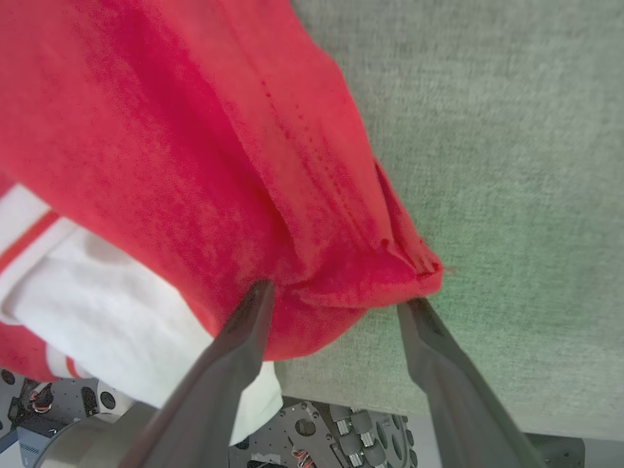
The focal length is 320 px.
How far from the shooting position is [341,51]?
101 mm

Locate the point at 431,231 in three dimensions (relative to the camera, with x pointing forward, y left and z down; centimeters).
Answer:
(10.8, -4.1, -0.1)

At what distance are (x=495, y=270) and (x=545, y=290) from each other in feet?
0.066

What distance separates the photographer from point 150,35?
0.094 m

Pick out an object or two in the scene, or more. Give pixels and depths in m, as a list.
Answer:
- hem (370, 259): 0.103 m

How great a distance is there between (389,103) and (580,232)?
7.6 cm

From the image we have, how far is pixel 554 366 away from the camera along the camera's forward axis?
0.111 meters

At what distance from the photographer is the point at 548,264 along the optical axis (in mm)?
104

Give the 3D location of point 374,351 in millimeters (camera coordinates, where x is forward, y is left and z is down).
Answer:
(130, -26, 49)

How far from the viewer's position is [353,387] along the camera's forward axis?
0.140 meters

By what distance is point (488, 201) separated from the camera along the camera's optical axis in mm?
102

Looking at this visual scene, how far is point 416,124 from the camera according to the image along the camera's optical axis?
4.01 inches

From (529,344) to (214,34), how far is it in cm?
14.6

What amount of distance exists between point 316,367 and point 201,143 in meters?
0.103

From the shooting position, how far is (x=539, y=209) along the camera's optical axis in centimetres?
10.0
